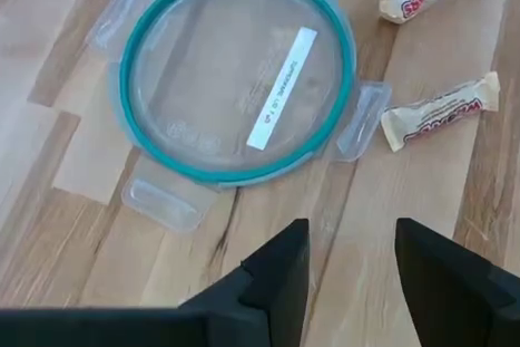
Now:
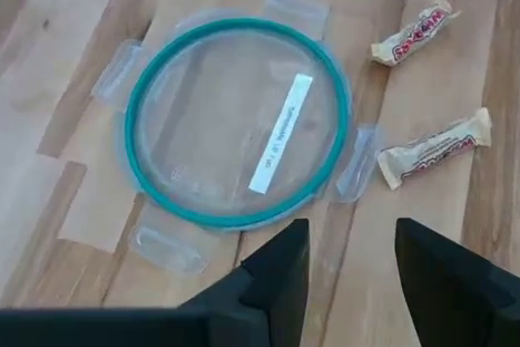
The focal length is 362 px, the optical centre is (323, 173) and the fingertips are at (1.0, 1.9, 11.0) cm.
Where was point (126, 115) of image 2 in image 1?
[121, 64]
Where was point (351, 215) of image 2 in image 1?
[351, 175]
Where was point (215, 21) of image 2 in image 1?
out of view
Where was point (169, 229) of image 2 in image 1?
[165, 183]
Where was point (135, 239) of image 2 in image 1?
[129, 193]
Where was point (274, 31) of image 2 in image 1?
out of view
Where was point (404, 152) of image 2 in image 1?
[409, 113]
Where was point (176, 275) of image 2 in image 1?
[171, 229]
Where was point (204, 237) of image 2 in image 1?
[200, 192]
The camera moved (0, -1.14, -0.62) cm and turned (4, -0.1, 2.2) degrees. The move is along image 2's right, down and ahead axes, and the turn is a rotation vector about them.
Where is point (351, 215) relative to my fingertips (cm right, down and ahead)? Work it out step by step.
In image 1: (351, 175)
Lens distortion: small
Without the rotation = (351, 175) rotated by (-4, 0.1, -2.2) degrees = (352, 199)
Parallax in y = 199 - 215 = -16 px
Pixels from centre = 199 - 173 = 26 px
Depth = (focal length × move down - pixels from centre × move ahead) / parallax = (362 × (-1.14) - 26 × (-0.62)) / (-16) = (-412.68 - (-16.12)) / (-16) = -396.56 / (-16) = 24.8 cm
Right of the camera = (x - centre x) × depth / focal length = (351 - 323) × 24.8 / 362 = 1.9 cm
Down from the camera = (y - centre y) × depth / focal length = (215 - 173) × 24.8 / 362 = 2.9 cm
From the fingertips = (right, down, depth) - fingertips = (1.9, 2.9, 24.8) - (1.0, 1.9, 11.0) = (0.9, 1.0, 13.8) cm
Would the fingertips close on that exact spot? no
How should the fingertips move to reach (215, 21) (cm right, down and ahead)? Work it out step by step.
In image 1: out of view, so can't triangulate
Estimated depth ≈ 29.1 cm
Right of the camera = (x - centre x) × depth / focal length = (215 - 323) × 29.1 / 362 = -8.7 cm
Down from the camera = (y - centre y) × depth / focal length = (21 - 173) × 29.1 / 362 = -12.2 cm
From the fingertips = (right, down, depth) - fingertips = (-8.7, -12.2, 29.1) - (1.0, 1.9, 11.0) = (-9.7, -14.1, 18.1) cm
Would the fingertips close on that exact spot? no
